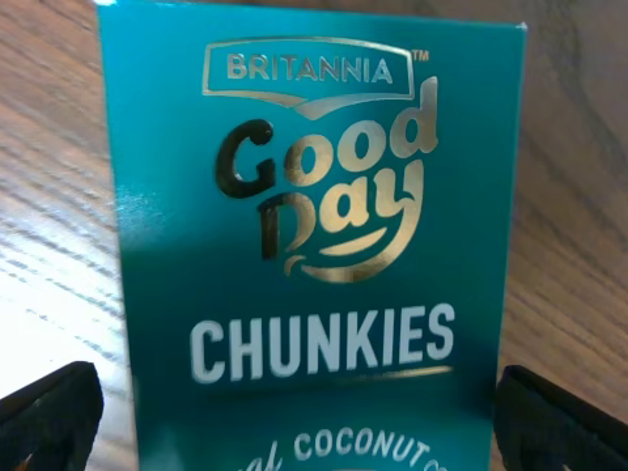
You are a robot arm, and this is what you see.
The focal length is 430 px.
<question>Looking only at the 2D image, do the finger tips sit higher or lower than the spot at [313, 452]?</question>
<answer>In the 2D image, the finger tips appear higher than the spot at [313, 452].</answer>
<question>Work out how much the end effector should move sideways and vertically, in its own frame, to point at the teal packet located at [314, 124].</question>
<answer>Shift 5 millimetres right and 57 millimetres up.</answer>
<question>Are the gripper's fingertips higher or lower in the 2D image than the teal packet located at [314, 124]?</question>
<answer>In the 2D image, the gripper's fingertips appear lower than the teal packet located at [314, 124].</answer>
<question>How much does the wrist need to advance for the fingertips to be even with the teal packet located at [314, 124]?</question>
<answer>I'd say 6 millimetres.</answer>
